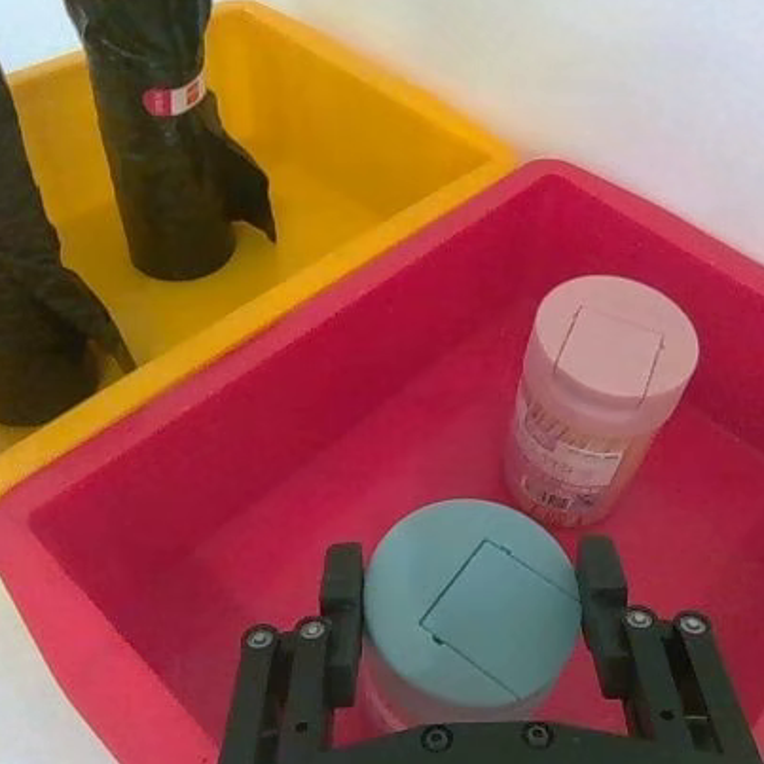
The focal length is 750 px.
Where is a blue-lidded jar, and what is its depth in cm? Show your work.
Location: (472, 617)
Edges: (364, 610), (581, 610)
Apparent span = 581 - 364 = 217 px
True span ≈ 4.5 cm
Depth = focal length · true span / apparent span = 750 · 4.5 / 217 = 15.6 cm
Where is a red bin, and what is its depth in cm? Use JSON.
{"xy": [399, 404], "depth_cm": 29.4}
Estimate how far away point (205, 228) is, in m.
0.31
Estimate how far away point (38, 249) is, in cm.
23.0
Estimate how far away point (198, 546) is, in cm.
25.0
